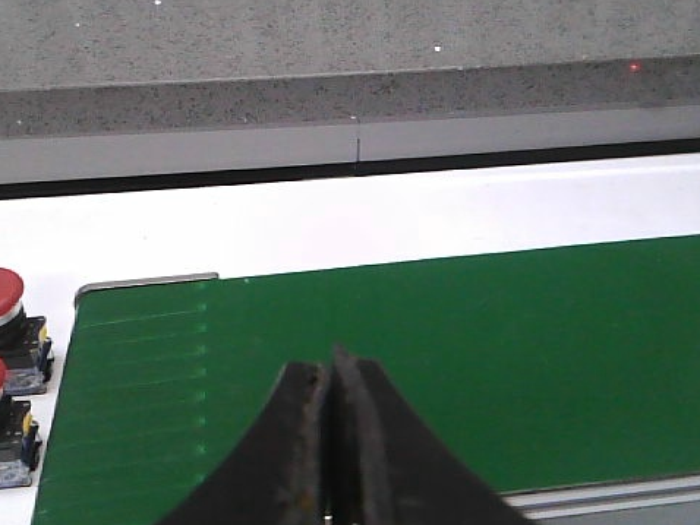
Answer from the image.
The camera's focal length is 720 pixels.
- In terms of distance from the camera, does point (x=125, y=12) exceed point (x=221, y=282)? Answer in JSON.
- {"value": true}
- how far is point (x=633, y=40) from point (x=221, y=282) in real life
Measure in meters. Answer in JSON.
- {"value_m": 0.384}
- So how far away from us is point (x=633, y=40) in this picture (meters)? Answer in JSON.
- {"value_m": 0.566}
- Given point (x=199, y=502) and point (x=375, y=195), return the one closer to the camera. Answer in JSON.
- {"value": "point (x=199, y=502)"}
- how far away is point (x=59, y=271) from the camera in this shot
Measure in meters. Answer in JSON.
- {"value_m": 0.506}
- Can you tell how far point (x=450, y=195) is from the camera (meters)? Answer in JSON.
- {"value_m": 0.577}
